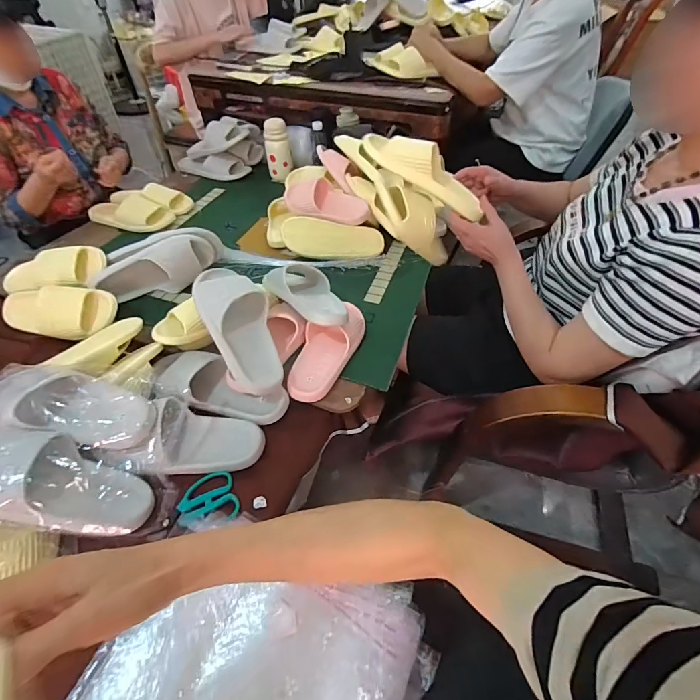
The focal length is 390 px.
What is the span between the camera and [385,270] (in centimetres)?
101.3

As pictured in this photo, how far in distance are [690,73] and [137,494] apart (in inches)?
36.53

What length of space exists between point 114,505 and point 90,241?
2.866 ft

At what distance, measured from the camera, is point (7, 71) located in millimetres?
1069

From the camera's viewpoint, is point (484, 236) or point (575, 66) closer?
point (484, 236)

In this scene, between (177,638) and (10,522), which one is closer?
(177,638)

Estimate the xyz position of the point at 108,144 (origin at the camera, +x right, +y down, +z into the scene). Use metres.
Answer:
(-0.867, -0.744, 1.389)

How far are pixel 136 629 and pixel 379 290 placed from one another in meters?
0.745

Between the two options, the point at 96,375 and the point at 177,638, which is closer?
the point at 177,638

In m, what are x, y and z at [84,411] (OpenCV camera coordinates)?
(-0.415, 0.094, 0.630)

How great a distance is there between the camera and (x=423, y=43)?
4.336ft

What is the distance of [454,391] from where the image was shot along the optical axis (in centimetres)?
83.8

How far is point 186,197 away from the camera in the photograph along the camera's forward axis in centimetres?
127.1

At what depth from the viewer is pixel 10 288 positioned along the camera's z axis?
0.928 meters

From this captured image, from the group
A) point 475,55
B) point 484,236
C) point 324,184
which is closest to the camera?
point 484,236

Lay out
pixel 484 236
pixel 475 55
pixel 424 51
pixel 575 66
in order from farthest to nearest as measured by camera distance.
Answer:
pixel 475 55, pixel 424 51, pixel 575 66, pixel 484 236

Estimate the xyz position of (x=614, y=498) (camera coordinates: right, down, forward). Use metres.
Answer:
(0.754, 0.422, 1.115)

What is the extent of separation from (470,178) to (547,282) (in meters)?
0.280

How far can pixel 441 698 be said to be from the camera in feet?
1.326

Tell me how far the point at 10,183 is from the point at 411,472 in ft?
4.812

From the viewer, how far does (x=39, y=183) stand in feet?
3.605

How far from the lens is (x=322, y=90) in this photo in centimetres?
133.2

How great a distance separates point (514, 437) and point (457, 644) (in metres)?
0.408
